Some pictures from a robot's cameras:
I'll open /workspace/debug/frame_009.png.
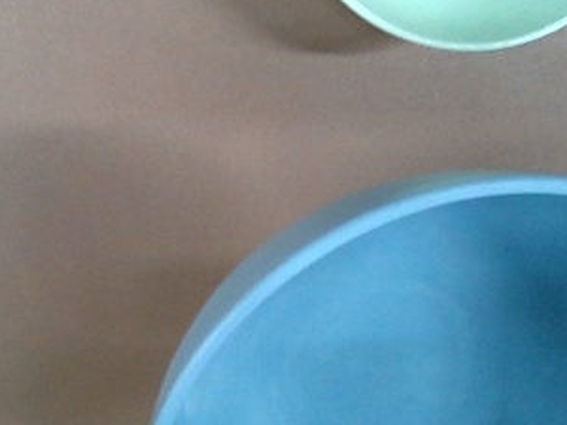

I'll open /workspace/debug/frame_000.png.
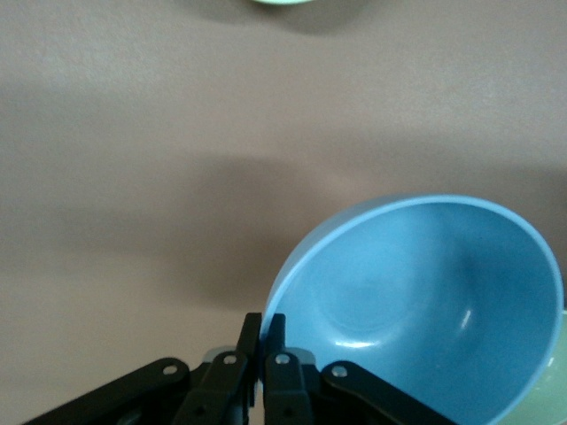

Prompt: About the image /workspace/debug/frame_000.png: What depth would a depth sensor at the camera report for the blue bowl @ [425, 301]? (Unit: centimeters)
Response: 19.5 centimeters

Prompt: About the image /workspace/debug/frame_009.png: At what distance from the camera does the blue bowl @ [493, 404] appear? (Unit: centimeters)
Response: 20.0 centimeters

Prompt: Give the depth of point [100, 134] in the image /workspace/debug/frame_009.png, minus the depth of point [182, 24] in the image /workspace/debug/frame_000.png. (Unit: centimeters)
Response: 5.2 centimeters

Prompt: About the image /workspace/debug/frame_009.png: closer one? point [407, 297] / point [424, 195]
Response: point [424, 195]

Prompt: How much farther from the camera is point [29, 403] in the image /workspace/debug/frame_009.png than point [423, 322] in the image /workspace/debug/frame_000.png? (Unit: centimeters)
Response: 11.6 centimeters

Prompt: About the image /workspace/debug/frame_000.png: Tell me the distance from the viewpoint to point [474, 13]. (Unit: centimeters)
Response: 24.8 centimeters

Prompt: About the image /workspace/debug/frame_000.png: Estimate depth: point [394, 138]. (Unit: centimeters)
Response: 27.3 centimeters

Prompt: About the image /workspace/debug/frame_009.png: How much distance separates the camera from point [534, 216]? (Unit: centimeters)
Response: 17.2 centimeters

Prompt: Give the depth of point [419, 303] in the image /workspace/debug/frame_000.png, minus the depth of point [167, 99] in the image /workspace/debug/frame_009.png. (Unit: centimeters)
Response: -9.8 centimeters

